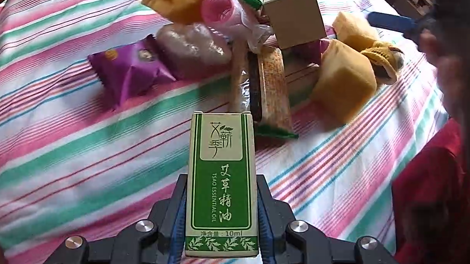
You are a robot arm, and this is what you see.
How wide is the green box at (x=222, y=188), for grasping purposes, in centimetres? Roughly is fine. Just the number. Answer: 3
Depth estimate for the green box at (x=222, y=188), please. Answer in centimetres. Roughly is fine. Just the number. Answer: 10
